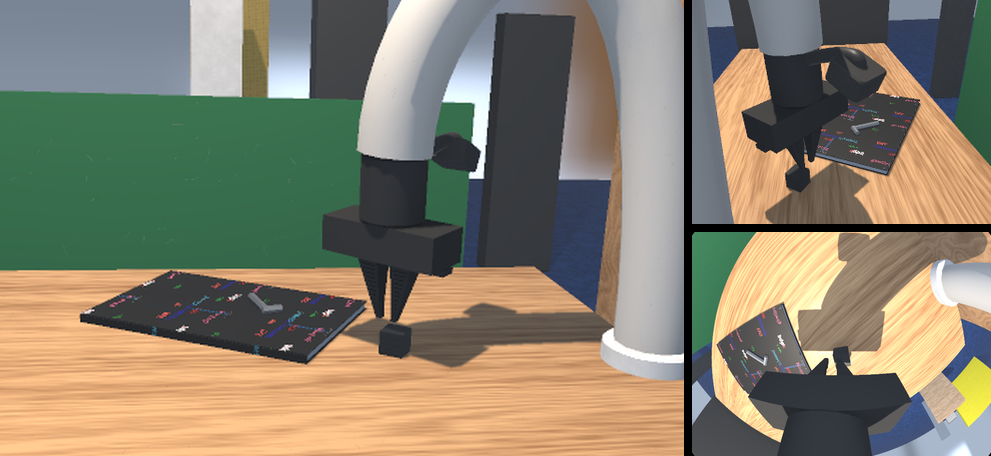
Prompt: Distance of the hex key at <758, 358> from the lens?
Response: The depth is 18.0 centimeters.

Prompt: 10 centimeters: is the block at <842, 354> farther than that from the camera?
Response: yep

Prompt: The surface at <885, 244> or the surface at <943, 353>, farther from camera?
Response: I think the surface at <943, 353>.

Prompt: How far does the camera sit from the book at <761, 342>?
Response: Roughly 17.3 centimeters.

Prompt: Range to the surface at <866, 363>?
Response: Around 20.0 centimeters.

